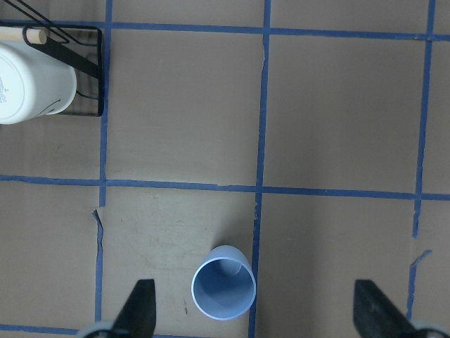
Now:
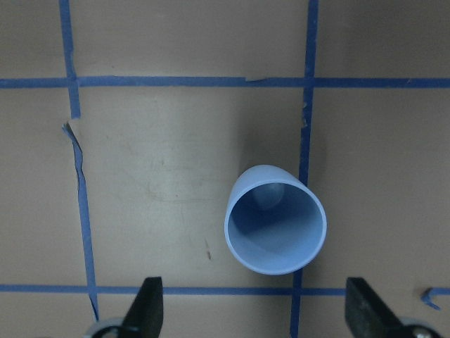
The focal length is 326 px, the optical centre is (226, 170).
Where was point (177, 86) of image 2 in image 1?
[171, 188]
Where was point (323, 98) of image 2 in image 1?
[269, 200]
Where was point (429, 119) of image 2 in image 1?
[342, 217]
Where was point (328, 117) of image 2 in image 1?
[272, 213]
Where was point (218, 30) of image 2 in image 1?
[200, 155]
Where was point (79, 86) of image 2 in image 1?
[107, 186]
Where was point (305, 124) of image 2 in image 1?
[256, 218]
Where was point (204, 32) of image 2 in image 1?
[191, 155]
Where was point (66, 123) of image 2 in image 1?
[95, 210]
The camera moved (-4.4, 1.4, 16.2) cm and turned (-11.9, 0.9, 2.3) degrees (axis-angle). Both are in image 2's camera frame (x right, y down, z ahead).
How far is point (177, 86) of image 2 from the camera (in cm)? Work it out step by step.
Match in image 1: (171, 188)
Lens distortion: small
Without the rotation = (171, 188) rotated by (11.9, -0.9, -2.3) degrees = (165, 122)
Parallax in y = 122 - 86 = 36 px
Pixels from centre = 122 - 170 = -48 px
Depth = (focal length * move down - pixels from centre * move ahead) / parallax = (326 * 1.4 - (-48) * 16.2) / 36 = (456.4 - (-777.6)) / 36 = 1234 / 36 = 34.3 cm
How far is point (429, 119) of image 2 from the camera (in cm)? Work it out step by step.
Match in image 1: (342, 217)
Lens distortion: small
Without the rotation = (342, 217) rotated by (11.9, -0.9, -2.3) degrees = (336, 144)
Parallax in x = 336 - 429 = -93 px
Pixels from centre = 336 - 226 = 110 px
Depth = (focal length * move right - pixels from centre * move ahead) / parallax = (326 * (-4.4) - 110 * 16.2) / (-93) = (-1434.4 - 1782) / (-93) = -3216.4 / (-93) = 34.6 cm
